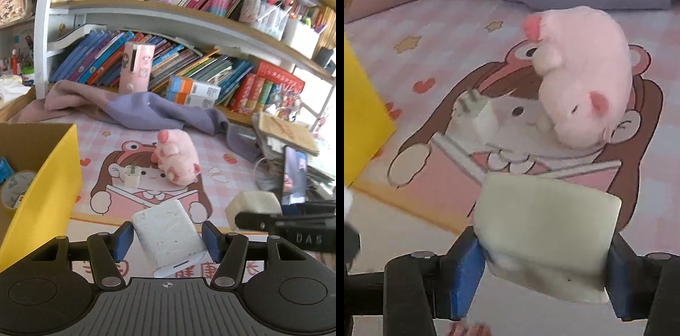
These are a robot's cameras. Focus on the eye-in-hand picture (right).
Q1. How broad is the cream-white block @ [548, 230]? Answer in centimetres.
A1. 3.7

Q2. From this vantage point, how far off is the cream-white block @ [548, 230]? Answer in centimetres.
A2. 11.0

